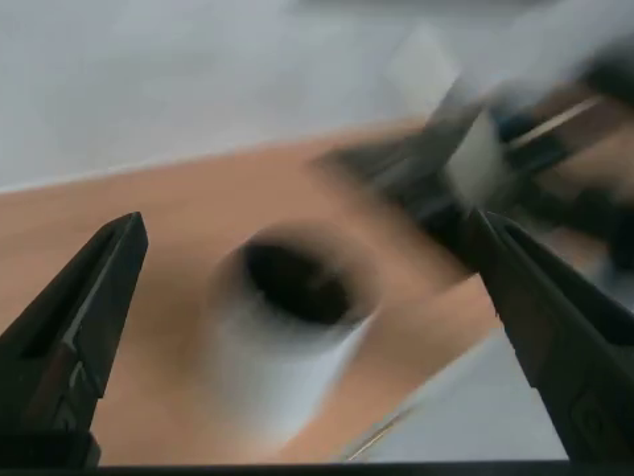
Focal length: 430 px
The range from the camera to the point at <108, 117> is 693 mm.
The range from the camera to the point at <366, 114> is 1287 mm.
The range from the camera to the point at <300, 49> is 915 mm.
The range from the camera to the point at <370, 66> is 1147 mm.
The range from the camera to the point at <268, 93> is 933 mm.
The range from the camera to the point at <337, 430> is 551 mm.
